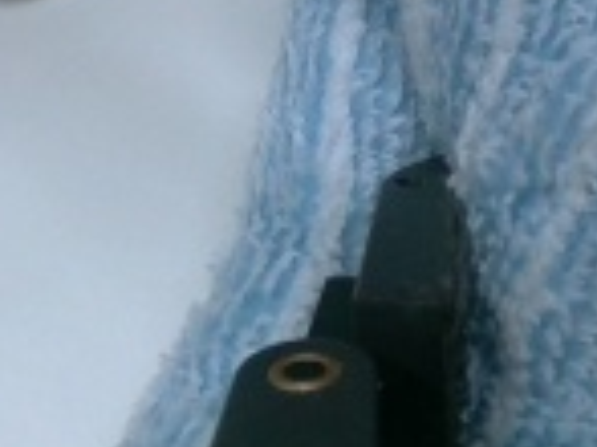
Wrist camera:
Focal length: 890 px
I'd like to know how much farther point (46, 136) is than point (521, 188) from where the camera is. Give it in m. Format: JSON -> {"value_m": 0.072}
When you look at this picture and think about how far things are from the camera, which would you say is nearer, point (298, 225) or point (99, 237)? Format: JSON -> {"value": "point (298, 225)"}
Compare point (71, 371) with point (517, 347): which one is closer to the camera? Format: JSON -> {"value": "point (517, 347)"}
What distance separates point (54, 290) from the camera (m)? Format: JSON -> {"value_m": 0.144}
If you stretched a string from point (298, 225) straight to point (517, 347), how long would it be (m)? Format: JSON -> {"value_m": 0.037}
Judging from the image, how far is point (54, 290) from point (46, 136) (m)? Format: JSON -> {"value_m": 0.029}
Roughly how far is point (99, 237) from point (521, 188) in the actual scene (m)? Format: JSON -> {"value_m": 0.080}
